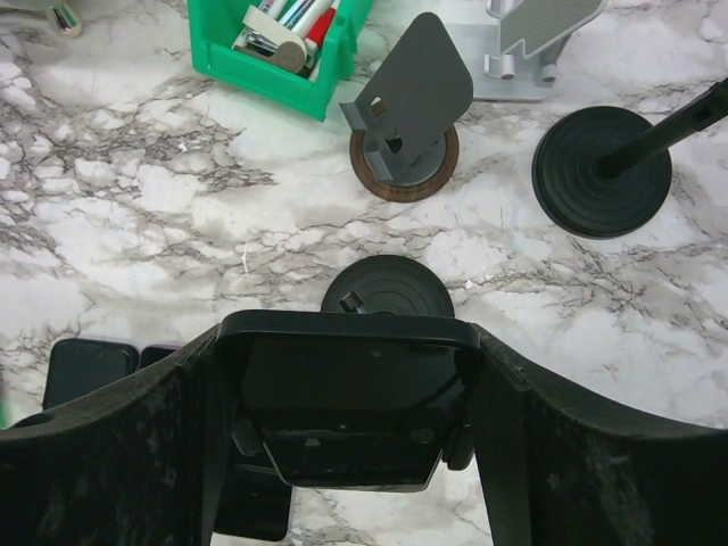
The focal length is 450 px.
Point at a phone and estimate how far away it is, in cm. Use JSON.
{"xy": [84, 364], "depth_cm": 37.6}
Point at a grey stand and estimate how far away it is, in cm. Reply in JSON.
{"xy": [512, 56], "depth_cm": 34.1}
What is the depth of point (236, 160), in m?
0.393
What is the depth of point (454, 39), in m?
0.388
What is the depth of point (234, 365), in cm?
12.3
